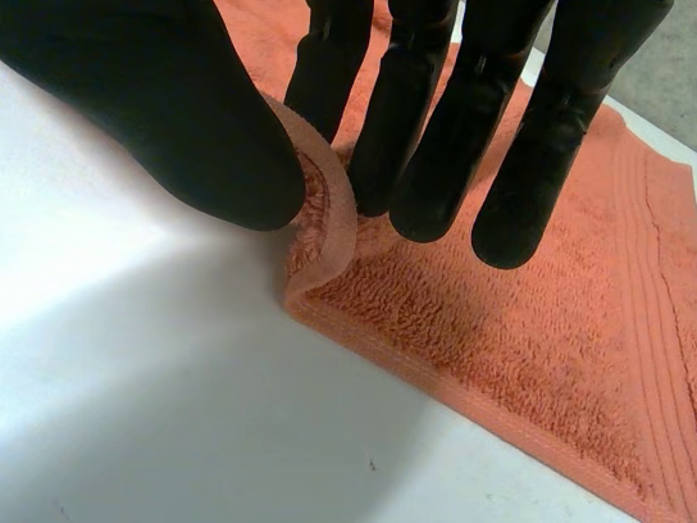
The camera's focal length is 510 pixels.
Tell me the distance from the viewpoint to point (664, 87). 59.2 cm
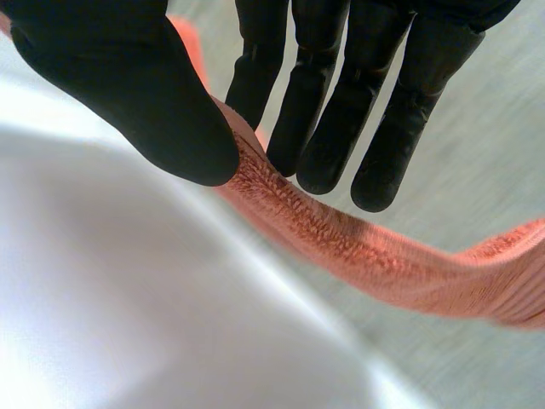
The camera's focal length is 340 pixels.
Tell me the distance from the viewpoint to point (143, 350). 39.5 cm
